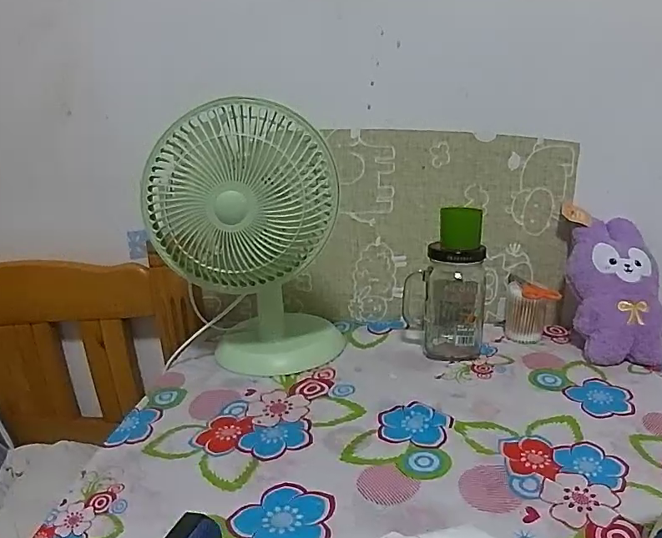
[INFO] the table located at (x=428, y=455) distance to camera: 43.1 centimeters
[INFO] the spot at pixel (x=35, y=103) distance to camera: 75.1 centimeters
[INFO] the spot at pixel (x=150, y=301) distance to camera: 76.8 centimeters
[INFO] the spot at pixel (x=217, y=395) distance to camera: 56.8 centimeters
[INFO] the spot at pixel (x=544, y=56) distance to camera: 64.3 centimeters
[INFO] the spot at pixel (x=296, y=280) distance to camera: 77.7 centimeters
